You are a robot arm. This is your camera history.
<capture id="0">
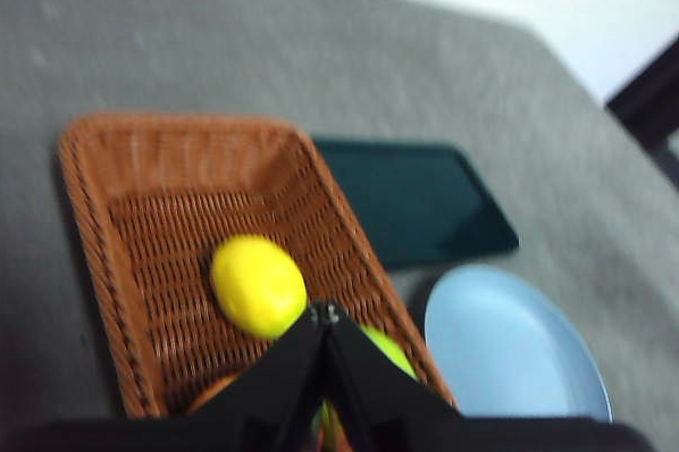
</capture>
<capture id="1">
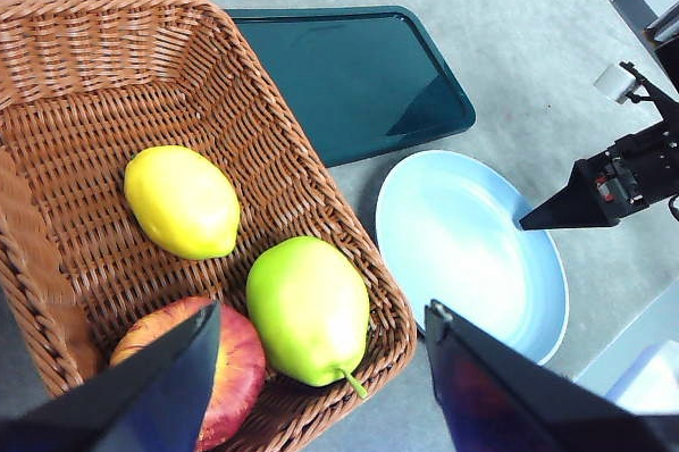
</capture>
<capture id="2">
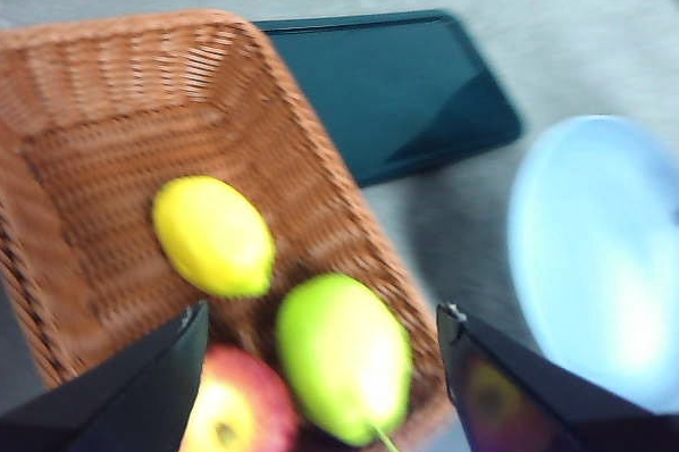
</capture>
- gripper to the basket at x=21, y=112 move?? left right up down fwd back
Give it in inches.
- Left: 7.1 in, then up: 0.8 in, then forward: 7.7 in.
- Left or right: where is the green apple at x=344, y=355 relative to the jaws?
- Right.
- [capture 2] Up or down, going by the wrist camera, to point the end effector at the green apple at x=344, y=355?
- Down.
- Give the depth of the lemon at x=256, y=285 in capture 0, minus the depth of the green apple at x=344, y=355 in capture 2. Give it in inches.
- 2.7 in.
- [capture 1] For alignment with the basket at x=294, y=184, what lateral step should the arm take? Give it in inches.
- Left: 0.8 in.
